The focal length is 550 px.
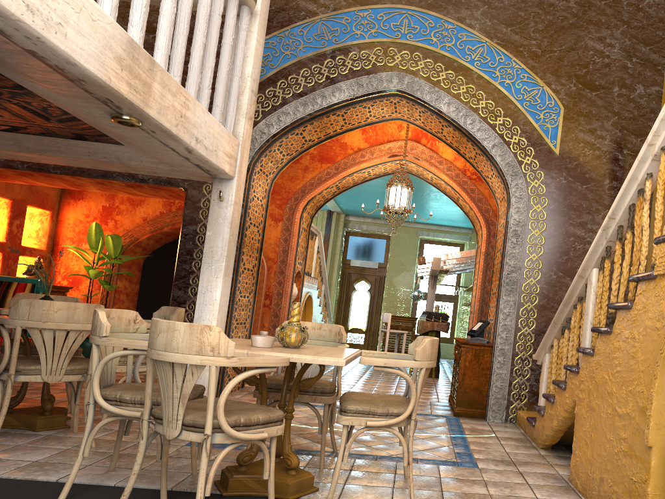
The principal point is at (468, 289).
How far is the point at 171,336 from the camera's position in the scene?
9.67 feet

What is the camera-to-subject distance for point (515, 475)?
16.1ft

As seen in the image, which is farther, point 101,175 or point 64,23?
point 101,175

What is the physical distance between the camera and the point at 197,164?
4.88 metres

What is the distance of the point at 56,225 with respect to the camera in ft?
33.7

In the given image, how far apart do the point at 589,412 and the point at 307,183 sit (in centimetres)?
798

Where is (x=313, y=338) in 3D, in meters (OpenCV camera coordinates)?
(-1.43, 0.46, 5.23)

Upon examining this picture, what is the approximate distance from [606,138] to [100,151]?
6.10 m

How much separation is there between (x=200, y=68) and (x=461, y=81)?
4.08 m

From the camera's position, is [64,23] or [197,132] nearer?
[64,23]

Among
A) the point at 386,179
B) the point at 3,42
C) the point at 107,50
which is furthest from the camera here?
the point at 386,179

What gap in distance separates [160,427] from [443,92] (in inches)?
231

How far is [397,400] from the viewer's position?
423 cm

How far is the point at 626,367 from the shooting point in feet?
12.8

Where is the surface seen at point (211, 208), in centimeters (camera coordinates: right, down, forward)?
(-246, -78, 533)

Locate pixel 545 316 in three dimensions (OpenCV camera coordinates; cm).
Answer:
(112, 38, 771)

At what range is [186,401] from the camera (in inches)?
118

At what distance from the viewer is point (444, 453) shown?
5488 mm

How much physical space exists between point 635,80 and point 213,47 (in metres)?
5.73

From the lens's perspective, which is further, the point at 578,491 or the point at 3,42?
the point at 578,491

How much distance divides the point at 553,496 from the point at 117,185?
23.4ft

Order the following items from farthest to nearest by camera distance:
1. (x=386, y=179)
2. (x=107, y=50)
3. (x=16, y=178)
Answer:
(x=386, y=179), (x=16, y=178), (x=107, y=50)

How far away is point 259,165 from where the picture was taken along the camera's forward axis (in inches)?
305
